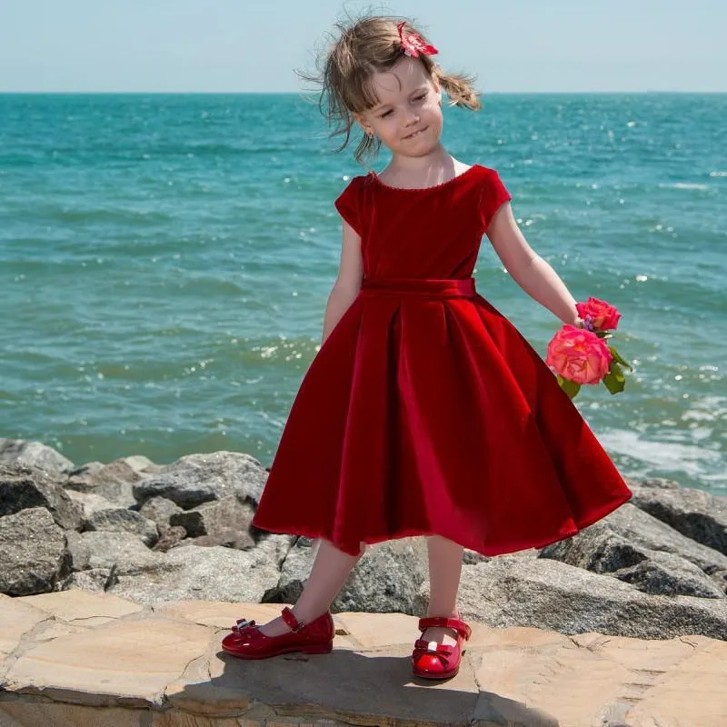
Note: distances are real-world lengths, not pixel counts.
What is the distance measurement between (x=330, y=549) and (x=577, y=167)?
23522 mm

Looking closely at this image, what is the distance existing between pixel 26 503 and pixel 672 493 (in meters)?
2.87

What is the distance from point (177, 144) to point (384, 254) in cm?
3254

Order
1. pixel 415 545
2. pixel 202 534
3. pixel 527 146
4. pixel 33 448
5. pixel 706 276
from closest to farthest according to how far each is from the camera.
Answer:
pixel 415 545, pixel 202 534, pixel 33 448, pixel 706 276, pixel 527 146

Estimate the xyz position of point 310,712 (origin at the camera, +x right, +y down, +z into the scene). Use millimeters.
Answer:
(-117, 772, 2555)

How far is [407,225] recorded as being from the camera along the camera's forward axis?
2.74 metres

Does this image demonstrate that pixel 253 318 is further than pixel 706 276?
No

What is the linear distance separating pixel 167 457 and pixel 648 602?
4.28 m

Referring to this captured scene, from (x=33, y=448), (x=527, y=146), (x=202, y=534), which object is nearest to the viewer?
(x=202, y=534)

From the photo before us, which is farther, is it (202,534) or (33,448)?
(33,448)

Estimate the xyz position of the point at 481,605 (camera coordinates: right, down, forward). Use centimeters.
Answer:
(33, 69, 328)

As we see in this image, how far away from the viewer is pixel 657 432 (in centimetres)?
728

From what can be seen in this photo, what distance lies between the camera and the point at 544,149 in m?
33.3

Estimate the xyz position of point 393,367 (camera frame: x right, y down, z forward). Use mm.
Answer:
(69, 9, 2686)

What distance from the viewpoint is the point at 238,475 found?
5.18 m

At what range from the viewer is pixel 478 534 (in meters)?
2.58

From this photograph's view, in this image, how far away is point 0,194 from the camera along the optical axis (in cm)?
1894

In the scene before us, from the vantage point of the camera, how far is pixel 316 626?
2.86 meters

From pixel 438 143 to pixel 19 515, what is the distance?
1879mm

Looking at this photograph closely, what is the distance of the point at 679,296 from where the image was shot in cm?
1084

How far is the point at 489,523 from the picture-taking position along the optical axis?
8.50ft

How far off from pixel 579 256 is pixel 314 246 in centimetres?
308
